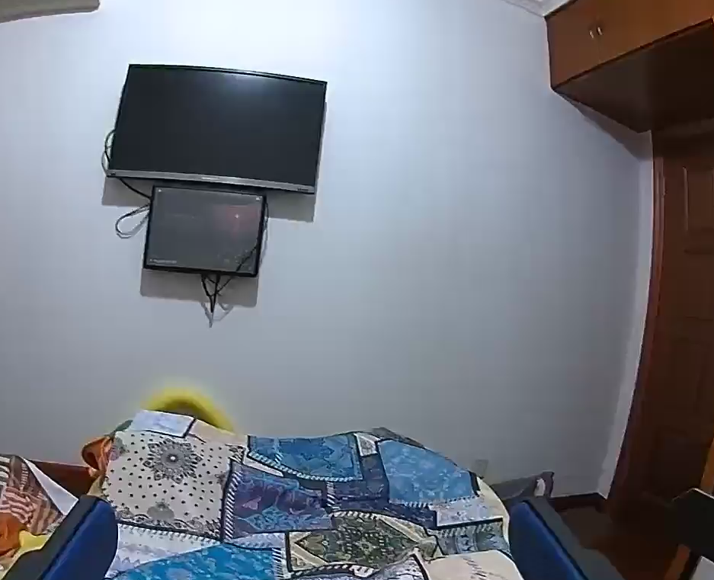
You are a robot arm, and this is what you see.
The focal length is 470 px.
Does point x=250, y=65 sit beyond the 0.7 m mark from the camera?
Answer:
Yes.
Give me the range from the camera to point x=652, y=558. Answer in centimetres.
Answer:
About 153.0 cm.
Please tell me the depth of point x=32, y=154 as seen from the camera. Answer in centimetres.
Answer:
About 140.3 cm.
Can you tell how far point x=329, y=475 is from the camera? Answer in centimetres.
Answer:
About 94.1 cm.
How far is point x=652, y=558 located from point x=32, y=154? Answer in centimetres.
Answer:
About 305.8 cm.
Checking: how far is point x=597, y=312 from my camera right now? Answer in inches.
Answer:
About 82.1 in.
